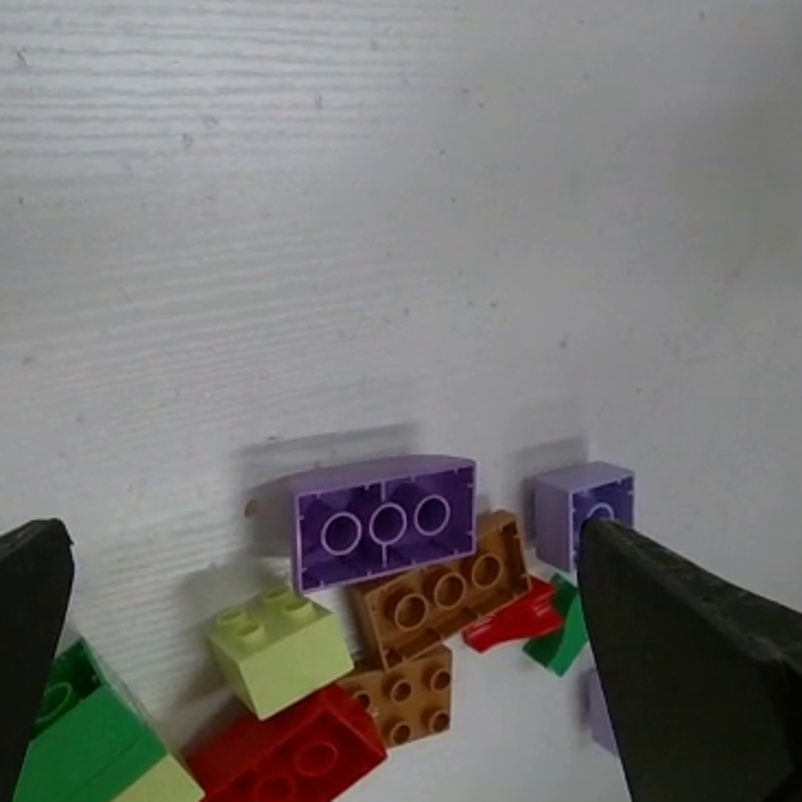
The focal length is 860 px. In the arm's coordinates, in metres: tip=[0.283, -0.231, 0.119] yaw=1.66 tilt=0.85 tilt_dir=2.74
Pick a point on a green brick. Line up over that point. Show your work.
Green brick: at (280, 650)
Where the gripper would land: (152, 446)
Offset right in the picture ≈ 0.027 m
Offset up in the picture ≈ -0.058 m
Picture right, in the arm's axes = (cos(yaw), sin(yaw)) = (cos(1.66), sin(1.66)) = (-0.089, 0.996)
Picture up, in the arm's axes = (-sin(yaw), cos(yaw)) = (-0.996, -0.089)
Move = offset right × picture right + offset up × picture up = 0.027 × (-0.089, 0.996) + (-0.058) × (-0.996, -0.089) = (0.055, 0.032) m
New position = tip + move = (0.283, -0.231) + (0.055, 0.032) = (0.338, -0.199) m
Length of the move = √(0.055² + 0.032²) = 0.064 m
Lined up before the move (within 0.02 m)? 0.064 ≥ 0.02, so no
